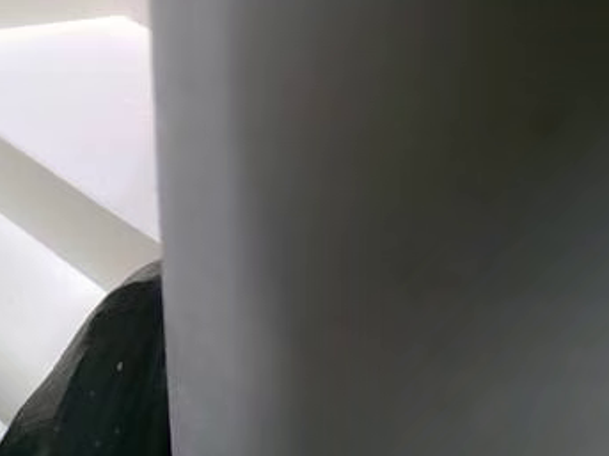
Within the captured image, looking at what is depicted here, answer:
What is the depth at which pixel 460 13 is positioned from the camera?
43 mm

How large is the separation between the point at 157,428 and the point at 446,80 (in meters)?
0.036

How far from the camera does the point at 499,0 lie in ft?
0.140

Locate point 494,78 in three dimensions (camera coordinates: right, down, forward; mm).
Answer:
(12, -9, 45)

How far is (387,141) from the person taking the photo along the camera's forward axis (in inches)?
1.88

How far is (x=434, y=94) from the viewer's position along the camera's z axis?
4.6 centimetres

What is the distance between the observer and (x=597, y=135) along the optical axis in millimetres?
47

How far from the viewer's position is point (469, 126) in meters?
0.046

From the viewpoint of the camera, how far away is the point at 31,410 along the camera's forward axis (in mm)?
60

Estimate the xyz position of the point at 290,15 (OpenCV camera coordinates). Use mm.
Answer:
(-1, -14, 47)

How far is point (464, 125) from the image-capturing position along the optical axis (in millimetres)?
46

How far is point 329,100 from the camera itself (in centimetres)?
4.8

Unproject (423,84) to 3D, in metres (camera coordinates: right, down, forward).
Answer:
(0.008, -0.009, 0.046)
